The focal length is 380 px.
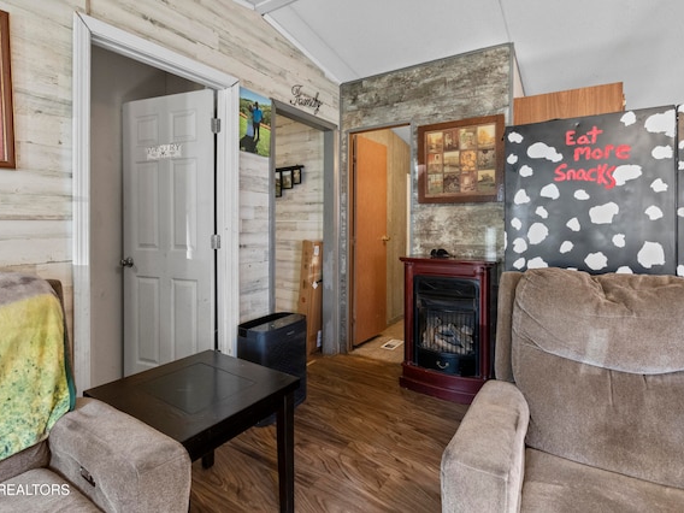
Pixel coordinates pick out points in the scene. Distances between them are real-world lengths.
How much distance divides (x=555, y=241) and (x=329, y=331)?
224 centimetres

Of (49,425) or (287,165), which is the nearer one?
(49,425)

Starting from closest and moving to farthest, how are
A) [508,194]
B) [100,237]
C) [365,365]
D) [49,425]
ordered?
[49,425], [508,194], [100,237], [365,365]

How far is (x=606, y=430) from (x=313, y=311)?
2.74 meters

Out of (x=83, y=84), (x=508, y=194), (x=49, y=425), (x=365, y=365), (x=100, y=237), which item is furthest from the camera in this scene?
(x=365, y=365)

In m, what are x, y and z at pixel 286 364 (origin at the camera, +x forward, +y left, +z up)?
(2.49, 0.37, -0.71)

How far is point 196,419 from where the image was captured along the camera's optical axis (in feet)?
4.10

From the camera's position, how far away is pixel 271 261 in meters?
2.89

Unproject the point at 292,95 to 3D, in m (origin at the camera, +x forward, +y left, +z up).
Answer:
(3.05, 0.40, 1.30)

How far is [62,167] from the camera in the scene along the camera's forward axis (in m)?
1.74

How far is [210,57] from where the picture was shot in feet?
7.78

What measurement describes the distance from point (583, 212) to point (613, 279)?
0.71 meters

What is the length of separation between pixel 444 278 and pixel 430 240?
1.93 ft

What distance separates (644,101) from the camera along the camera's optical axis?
3.93 m

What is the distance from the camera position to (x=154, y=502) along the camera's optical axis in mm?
967

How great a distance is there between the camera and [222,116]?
247 cm

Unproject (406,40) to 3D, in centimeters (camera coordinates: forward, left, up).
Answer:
(289, -50, 166)

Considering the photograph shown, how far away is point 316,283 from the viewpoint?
368 centimetres

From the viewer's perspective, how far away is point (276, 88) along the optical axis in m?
2.89

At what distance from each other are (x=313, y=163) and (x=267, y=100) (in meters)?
1.01

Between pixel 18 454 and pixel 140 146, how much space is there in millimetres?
2084

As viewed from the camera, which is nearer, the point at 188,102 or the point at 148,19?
the point at 148,19
